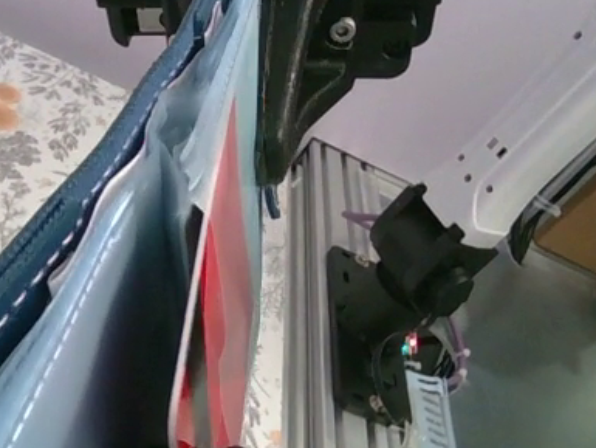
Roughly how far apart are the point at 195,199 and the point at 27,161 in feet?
1.753

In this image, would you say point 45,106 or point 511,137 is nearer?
point 511,137

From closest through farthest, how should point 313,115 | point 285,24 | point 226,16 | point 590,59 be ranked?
point 226,16 < point 285,24 < point 313,115 < point 590,59

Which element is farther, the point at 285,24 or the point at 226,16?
the point at 285,24

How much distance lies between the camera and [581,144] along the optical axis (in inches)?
19.56

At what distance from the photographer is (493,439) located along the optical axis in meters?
0.625

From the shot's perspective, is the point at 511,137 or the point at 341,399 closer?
the point at 511,137

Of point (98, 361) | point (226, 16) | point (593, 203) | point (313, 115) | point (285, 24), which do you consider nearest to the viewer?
point (98, 361)

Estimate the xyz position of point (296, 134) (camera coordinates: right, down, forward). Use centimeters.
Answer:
(-0.1, -2.0, 15.3)

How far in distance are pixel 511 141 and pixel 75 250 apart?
47.3 centimetres

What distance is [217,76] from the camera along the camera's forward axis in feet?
0.321

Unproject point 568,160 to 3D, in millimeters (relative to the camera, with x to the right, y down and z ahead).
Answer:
(184, -44, 504)

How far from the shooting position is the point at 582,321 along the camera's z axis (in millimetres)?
886

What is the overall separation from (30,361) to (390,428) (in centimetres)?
54.0

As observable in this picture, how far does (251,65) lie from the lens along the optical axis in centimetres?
12.3

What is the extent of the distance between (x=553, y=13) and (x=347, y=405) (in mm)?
506

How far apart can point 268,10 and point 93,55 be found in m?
0.707

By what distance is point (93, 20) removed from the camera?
0.764 metres

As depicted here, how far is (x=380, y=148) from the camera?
89.0 centimetres

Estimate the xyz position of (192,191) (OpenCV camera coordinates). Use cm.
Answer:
(-1.4, -0.4, 8.6)

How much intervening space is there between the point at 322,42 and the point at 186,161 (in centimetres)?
10.7

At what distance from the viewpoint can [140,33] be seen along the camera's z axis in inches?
8.36

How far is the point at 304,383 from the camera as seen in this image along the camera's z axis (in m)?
0.554
